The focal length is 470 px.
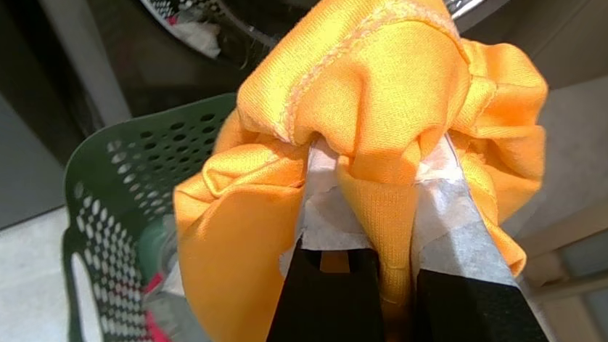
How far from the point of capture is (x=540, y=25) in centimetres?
77.0

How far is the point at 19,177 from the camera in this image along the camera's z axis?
2.262 feet

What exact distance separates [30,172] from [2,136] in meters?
0.108

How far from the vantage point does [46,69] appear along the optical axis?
560mm

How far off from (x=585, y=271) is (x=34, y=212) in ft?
2.942

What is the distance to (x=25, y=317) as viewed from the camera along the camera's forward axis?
762mm

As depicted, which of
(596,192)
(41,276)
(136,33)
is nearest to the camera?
(136,33)

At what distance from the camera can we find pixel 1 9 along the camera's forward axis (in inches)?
18.14

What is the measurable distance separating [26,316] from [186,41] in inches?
21.31

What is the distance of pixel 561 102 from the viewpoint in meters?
1.098

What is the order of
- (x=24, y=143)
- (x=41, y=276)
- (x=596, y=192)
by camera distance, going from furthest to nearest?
1. (x=596, y=192)
2. (x=41, y=276)
3. (x=24, y=143)

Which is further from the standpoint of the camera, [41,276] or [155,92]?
[41,276]

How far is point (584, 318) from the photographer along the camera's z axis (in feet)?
2.516

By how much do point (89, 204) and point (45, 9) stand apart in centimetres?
24.6

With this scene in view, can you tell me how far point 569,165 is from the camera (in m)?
1.029

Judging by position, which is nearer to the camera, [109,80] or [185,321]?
[109,80]

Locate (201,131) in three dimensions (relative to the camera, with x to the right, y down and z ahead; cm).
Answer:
(-13.9, -5.5, 65.3)

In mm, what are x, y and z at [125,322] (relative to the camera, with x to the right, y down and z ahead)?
(-221, 187, 611)

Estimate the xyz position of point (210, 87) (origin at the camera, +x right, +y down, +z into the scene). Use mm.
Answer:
(-118, -108, 605)

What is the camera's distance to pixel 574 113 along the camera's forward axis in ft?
3.585

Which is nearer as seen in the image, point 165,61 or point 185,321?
point 165,61

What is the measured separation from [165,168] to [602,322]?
71.6cm
